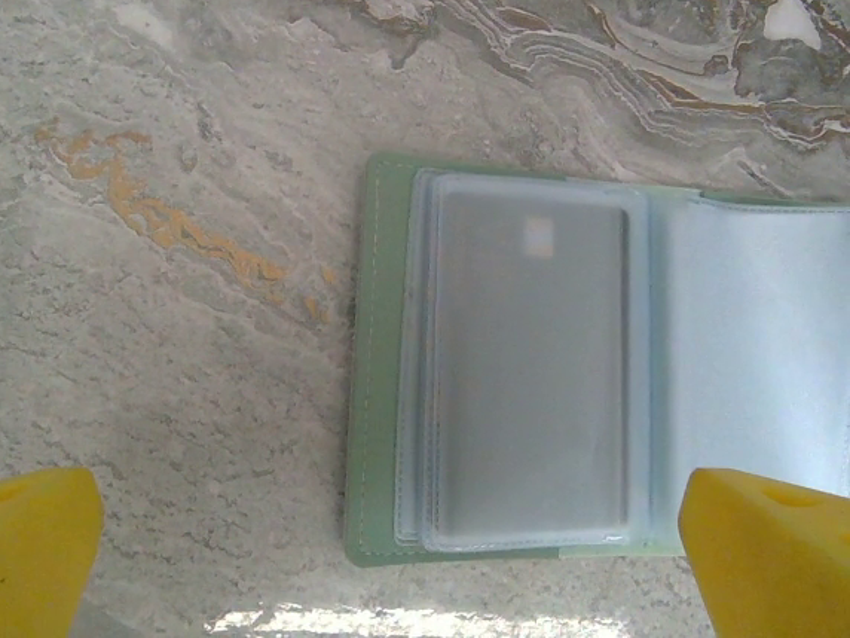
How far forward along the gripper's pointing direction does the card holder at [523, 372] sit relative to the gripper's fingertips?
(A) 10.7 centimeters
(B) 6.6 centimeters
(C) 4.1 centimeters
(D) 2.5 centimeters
B
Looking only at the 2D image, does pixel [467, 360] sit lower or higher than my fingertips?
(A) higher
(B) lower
A
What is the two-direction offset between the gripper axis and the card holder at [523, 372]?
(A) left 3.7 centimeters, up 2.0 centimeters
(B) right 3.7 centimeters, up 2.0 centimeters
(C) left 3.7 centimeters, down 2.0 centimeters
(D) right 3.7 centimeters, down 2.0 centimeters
D
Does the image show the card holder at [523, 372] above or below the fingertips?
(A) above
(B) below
A
